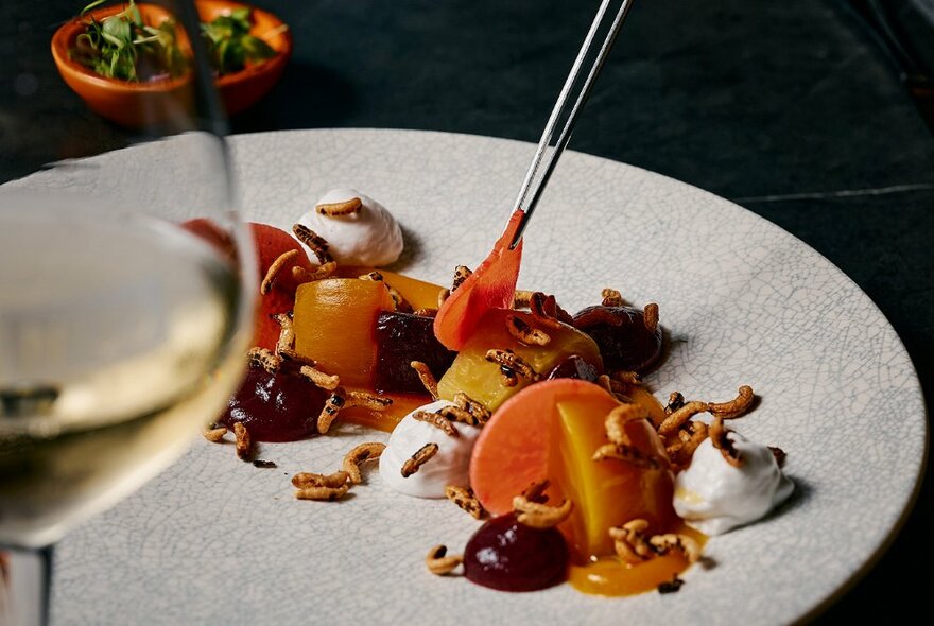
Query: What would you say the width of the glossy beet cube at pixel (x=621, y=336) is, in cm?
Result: 2.0 centimetres
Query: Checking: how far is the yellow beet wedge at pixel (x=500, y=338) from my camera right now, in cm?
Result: 38.0 centimetres
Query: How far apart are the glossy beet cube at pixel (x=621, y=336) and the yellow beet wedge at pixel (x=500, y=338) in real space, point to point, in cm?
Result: 3.2 centimetres
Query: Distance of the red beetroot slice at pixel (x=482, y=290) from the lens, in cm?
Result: 38.3 centimetres
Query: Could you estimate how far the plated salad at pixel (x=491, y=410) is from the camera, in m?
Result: 0.370 metres
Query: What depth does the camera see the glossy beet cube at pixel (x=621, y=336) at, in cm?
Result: 39.6 centimetres
